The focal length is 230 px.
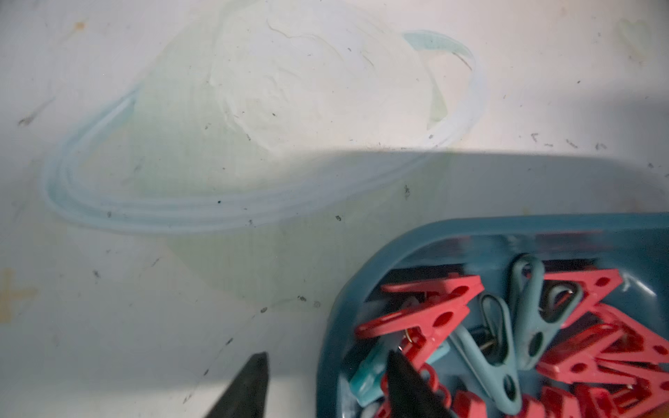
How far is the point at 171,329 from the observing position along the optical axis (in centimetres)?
11.9

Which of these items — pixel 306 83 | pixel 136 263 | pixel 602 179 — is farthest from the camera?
pixel 602 179

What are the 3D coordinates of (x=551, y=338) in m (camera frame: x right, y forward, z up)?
(0.125, 0.130, -0.061)

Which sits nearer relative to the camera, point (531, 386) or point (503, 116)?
point (531, 386)

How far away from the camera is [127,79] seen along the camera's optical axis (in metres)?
0.135

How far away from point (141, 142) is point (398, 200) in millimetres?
152

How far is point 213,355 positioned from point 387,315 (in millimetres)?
90

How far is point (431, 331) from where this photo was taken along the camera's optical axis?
4.48 inches

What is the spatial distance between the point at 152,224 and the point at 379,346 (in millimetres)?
134

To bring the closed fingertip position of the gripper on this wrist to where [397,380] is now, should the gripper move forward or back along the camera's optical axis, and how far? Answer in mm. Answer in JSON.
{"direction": "back", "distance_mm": 18}

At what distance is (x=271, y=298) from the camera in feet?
0.418

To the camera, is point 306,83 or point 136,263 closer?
point 136,263

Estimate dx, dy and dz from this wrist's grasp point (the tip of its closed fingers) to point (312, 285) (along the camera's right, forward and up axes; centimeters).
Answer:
(-0.9, 3.6, 1.7)

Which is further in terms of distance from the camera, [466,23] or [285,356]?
[466,23]

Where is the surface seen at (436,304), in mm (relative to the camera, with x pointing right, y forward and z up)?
(54, 115, -39)

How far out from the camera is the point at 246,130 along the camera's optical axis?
0.459 feet

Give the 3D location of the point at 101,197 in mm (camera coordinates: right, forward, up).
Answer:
(-120, 124, 12)

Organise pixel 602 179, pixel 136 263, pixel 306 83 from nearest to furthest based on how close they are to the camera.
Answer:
pixel 136 263, pixel 306 83, pixel 602 179

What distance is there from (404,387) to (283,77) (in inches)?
6.36

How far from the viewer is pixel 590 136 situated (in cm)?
17.5

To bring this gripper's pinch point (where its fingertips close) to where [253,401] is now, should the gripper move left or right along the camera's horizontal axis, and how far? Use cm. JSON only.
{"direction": "left", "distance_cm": 2.3}

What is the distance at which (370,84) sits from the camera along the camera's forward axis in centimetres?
15.6

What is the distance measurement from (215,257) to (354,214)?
0.265ft

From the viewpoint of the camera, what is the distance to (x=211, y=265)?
126 millimetres

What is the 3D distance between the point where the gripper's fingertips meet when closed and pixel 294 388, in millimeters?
45

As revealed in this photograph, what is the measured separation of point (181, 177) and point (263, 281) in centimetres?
7.1

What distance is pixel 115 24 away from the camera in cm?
13.9
